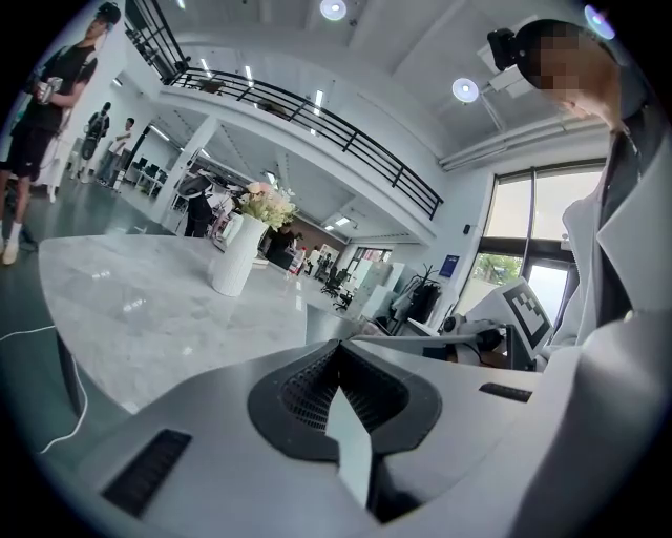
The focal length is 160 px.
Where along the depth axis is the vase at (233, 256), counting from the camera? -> It's roughly 399 mm from the lens.
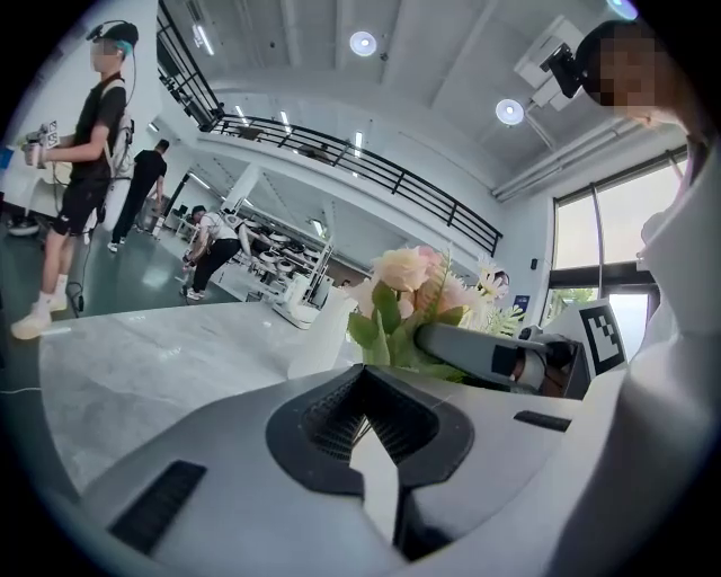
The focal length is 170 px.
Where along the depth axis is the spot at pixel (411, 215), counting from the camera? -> It's roughly 2860 mm from the lens.
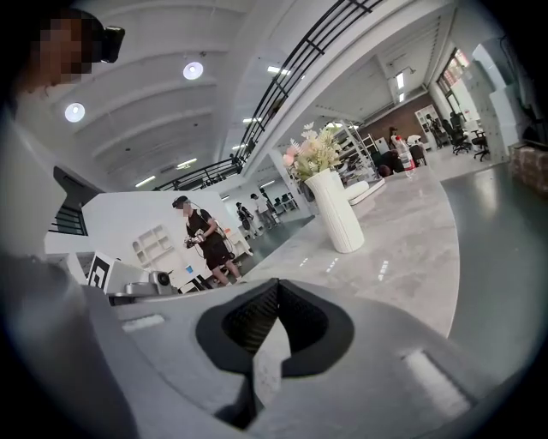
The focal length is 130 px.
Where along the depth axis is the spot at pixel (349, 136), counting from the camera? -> It's roughly 2048 mm from the lens.
